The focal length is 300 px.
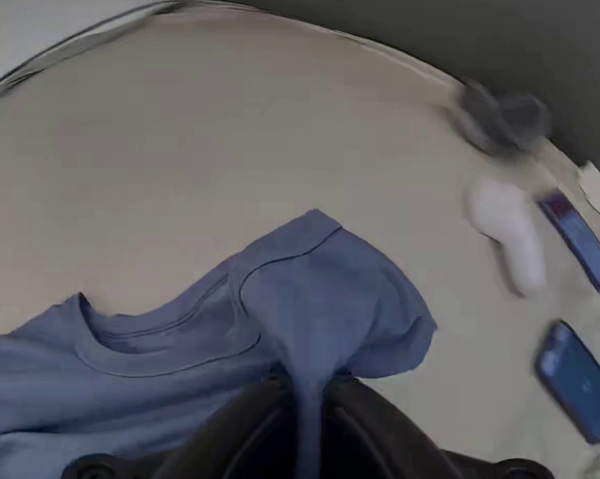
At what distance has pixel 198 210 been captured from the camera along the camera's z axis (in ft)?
0.86

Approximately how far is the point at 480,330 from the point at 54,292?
1.242 ft

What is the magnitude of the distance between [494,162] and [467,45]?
23.6 cm

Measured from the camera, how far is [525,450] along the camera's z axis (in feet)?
0.51

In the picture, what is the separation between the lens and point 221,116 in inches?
13.48

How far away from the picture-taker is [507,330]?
214 millimetres

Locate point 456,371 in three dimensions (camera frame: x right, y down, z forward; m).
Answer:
(0.122, 0.105, 0.196)

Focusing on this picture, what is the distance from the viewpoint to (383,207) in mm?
278

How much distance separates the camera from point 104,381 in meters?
0.15

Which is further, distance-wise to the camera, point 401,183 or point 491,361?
point 401,183

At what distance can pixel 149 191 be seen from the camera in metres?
0.27

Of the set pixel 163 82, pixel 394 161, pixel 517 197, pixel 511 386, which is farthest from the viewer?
pixel 163 82

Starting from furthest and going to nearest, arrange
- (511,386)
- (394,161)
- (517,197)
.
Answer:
(394,161) → (517,197) → (511,386)

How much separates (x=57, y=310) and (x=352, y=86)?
45.4 cm

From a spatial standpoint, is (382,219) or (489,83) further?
(489,83)

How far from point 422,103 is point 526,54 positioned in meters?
0.21

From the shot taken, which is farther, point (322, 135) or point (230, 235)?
point (322, 135)

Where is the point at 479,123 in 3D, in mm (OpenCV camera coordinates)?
(228, -148, 310)

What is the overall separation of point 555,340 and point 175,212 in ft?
1.28

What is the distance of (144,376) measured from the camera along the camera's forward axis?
154mm

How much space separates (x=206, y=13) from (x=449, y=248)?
82.3 centimetres

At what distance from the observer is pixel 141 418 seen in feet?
0.48

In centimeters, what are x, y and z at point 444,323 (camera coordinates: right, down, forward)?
(11.8, 7.0, 21.7)
